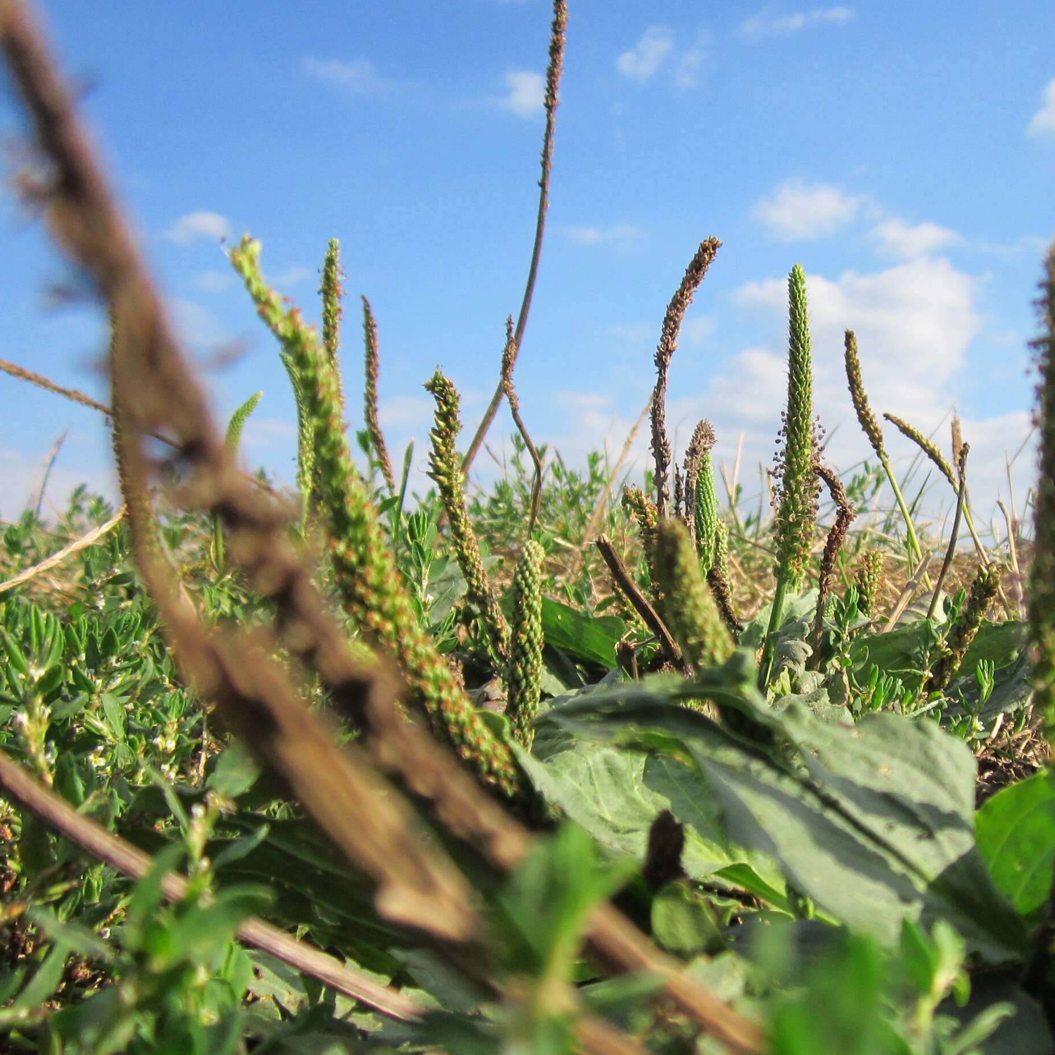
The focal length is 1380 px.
What's the real length of the green seed head @ column 369, row 547, longest dimension (millimeters)? Answer: 85 mm
I'm about to grab the green seed head @ column 369, row 547. How wide is it (millimeters)? Answer: 8 mm
Tell me the distance from the viewpoint to the green leaf @ column 828, row 799. Give it in millimeters. Answer: 215 mm
